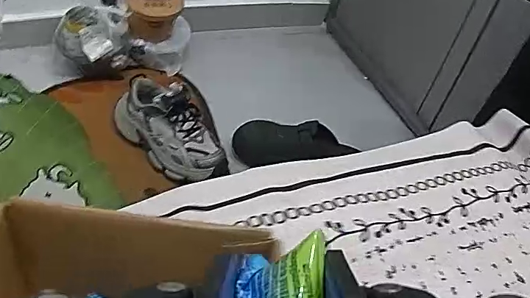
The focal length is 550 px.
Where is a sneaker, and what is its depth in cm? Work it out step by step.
Location: (157, 118)
Edge pixels: (147, 151), (194, 104)
Apparent span = √((194 - 147)² + (151 - 104)²) = 66 px
True span ≈ 12.5 cm
Depth = focal length × true span / apparent span = 550 × 12.5 / 66 = 104.2 cm
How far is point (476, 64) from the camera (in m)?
1.168
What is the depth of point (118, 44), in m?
1.143
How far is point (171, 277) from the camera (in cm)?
30.8
